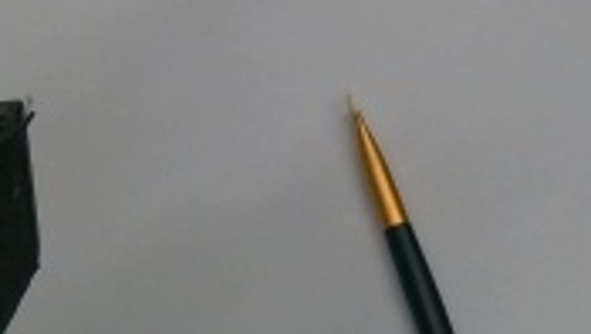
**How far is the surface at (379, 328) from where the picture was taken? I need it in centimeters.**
I'd say 18.8 cm.

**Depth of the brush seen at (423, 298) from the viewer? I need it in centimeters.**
Estimated at 18.8 cm.

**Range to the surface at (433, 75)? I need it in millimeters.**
225 mm or so.

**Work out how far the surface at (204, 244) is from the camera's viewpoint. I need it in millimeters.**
I'd say 197 mm.

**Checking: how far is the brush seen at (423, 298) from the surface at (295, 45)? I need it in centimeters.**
approx 8.8 cm

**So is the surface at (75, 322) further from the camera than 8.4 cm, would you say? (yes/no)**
yes

